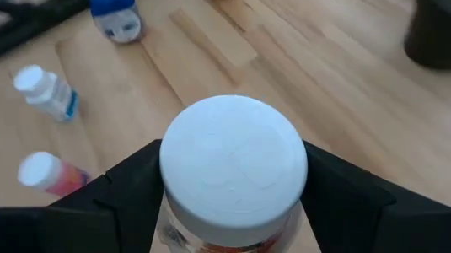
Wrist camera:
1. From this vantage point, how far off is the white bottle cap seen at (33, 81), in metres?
0.348
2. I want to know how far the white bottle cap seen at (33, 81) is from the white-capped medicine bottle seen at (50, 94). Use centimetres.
2.6
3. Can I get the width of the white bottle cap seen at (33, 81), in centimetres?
3.8
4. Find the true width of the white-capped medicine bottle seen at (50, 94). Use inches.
2.0
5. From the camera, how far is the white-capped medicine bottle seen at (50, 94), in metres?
0.363
